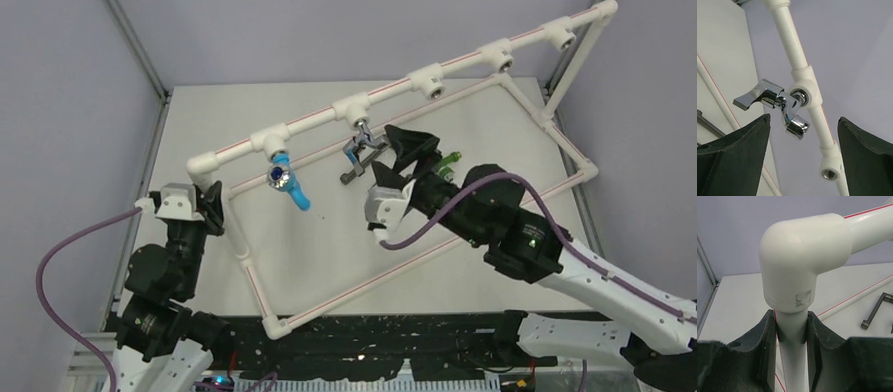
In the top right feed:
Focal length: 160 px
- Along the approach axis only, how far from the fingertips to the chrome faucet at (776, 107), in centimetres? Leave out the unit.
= 2.6
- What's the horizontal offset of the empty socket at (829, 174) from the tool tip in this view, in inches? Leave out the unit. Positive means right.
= 1.8
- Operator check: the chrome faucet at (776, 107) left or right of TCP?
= left
